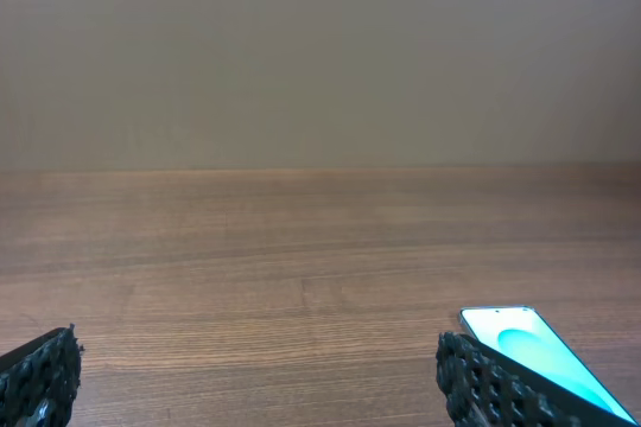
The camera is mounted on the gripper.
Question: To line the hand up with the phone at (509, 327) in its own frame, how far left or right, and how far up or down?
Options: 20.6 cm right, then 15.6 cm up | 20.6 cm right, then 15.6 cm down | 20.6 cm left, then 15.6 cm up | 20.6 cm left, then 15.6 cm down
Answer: 20.6 cm right, then 15.6 cm down

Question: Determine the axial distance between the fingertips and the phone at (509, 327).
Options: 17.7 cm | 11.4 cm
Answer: 17.7 cm

